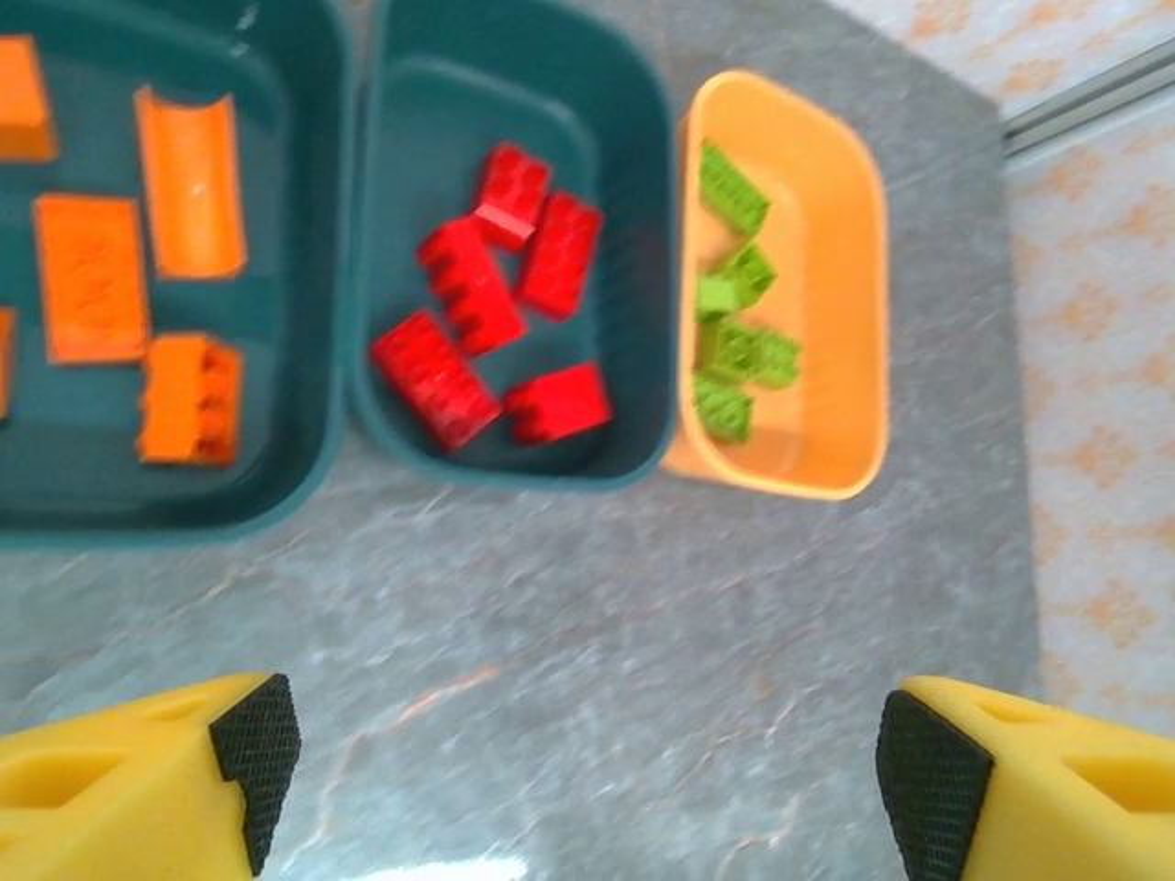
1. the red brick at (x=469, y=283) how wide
around 3.3 centimeters
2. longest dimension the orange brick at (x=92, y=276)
around 6.6 centimeters
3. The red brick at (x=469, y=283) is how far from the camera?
around 35.1 centimeters
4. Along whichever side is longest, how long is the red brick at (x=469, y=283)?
around 6.4 centimeters
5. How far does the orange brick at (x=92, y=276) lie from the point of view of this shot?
around 28.2 centimeters
